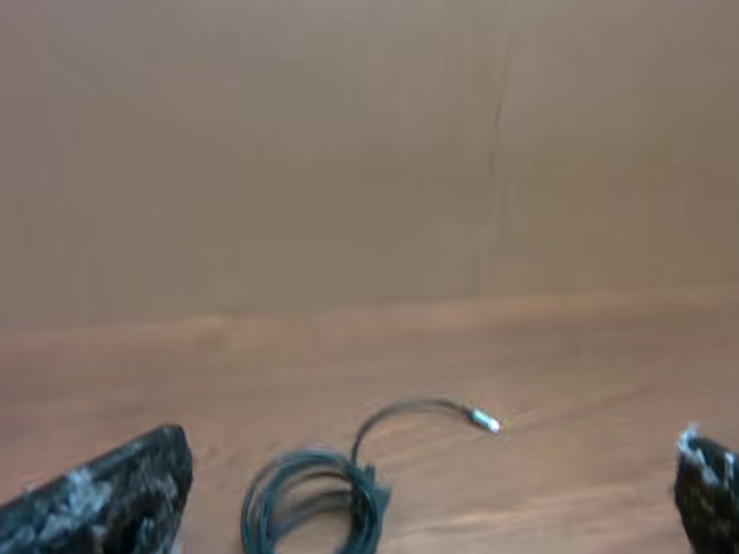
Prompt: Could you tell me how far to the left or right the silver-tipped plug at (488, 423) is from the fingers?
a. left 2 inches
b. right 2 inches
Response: b.

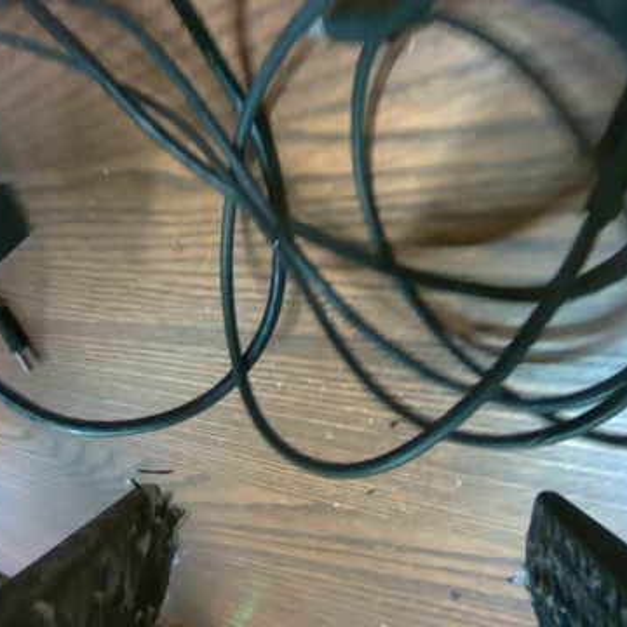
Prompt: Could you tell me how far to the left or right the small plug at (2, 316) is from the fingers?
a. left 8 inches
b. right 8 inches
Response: a.

